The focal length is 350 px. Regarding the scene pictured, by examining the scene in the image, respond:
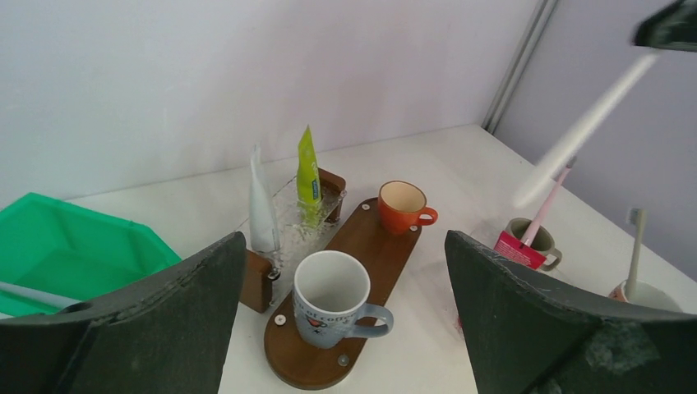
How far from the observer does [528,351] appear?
8.2 cm

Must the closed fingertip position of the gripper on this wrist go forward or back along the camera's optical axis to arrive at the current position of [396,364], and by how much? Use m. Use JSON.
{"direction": "forward", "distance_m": 0.234}

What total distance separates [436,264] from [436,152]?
301mm

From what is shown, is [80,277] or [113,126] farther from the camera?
[113,126]

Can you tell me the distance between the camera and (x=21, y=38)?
1.159ft

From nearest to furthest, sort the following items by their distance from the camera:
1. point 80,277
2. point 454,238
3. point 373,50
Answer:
point 454,238, point 80,277, point 373,50

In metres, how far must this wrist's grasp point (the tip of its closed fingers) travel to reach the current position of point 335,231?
0.37

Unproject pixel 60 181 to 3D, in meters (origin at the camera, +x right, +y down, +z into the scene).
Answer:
(-0.381, -0.022, 0.460)

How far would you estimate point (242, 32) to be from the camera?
454mm

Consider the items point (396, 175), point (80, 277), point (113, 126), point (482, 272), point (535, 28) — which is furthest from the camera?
point (535, 28)

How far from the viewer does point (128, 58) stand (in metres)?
0.41

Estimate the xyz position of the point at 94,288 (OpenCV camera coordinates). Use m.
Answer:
(-0.287, 0.101, 0.392)

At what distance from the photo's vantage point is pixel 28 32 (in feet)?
1.16

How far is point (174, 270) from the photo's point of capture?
0.332 ft

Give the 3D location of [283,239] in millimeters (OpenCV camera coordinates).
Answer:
(-76, 47, 406)

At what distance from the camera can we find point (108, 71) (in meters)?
0.41

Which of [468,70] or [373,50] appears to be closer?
[373,50]

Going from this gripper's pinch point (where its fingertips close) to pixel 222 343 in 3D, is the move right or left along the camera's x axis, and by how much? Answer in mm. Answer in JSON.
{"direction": "left", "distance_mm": 42}

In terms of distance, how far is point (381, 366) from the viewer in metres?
0.38

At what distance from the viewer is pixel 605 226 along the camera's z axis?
2.086 ft

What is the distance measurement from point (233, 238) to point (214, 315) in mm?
31

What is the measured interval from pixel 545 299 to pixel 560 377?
0.02m

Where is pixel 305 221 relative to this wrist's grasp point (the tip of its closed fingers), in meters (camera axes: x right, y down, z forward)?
(-0.054, 0.011, 0.285)

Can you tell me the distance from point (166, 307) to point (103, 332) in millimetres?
21

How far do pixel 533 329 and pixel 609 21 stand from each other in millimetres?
775

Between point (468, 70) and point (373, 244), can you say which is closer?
point (373, 244)

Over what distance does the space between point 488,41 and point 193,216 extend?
0.63 meters
